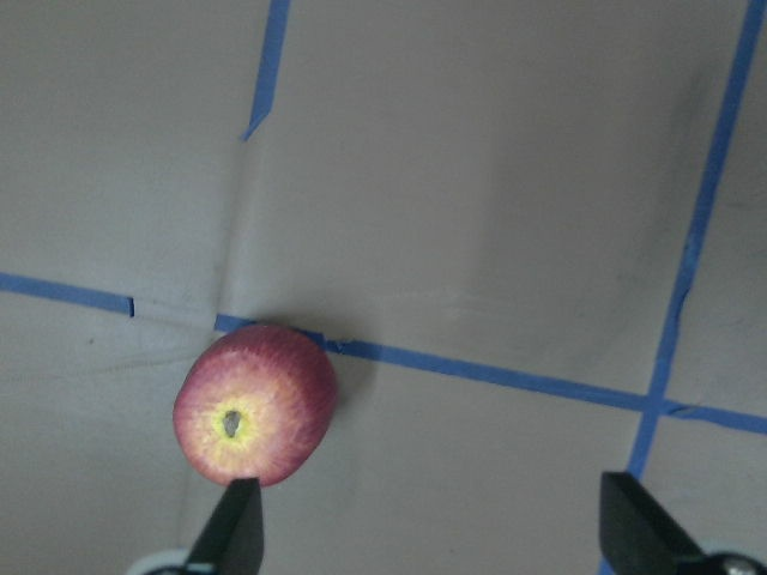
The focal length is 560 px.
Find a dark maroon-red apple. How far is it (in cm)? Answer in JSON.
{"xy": [254, 406], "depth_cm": 25.3}
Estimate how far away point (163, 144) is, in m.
0.292
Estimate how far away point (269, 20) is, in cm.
28.4
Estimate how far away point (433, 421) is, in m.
0.316
